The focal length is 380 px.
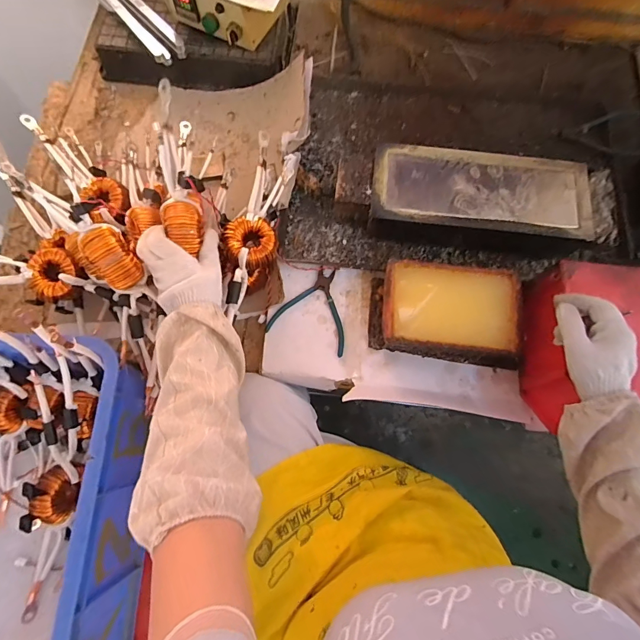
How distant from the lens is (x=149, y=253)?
465mm

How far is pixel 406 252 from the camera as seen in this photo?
2.106ft

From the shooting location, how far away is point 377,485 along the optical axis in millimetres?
537

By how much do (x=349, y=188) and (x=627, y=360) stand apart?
428 mm

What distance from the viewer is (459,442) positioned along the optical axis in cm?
121.2

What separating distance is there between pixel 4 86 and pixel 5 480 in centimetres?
111.4

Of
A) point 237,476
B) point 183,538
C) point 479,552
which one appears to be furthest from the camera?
point 479,552

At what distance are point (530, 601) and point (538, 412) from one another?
0.32 m

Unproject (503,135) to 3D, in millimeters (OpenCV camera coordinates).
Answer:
(348, -349, 715)

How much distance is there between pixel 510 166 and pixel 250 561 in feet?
2.26

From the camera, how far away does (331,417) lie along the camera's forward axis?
128.0cm

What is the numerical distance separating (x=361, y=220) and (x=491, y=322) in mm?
269

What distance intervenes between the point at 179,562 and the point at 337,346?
0.36m

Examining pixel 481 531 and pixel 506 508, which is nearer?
pixel 481 531

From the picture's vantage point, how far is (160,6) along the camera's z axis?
72.4 centimetres

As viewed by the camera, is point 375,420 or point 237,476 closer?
point 237,476

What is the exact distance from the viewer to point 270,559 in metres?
0.46

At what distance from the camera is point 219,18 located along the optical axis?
0.67m

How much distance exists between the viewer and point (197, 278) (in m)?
0.46

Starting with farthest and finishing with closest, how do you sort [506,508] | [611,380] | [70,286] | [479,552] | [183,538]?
1. [506,508]
2. [70,286]
3. [479,552]
4. [611,380]
5. [183,538]

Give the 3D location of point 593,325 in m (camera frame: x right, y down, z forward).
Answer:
(0.319, 0.007, 0.439)

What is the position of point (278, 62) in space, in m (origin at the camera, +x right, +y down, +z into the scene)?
(-0.080, -0.497, 0.727)

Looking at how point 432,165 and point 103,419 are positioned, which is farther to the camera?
point 432,165
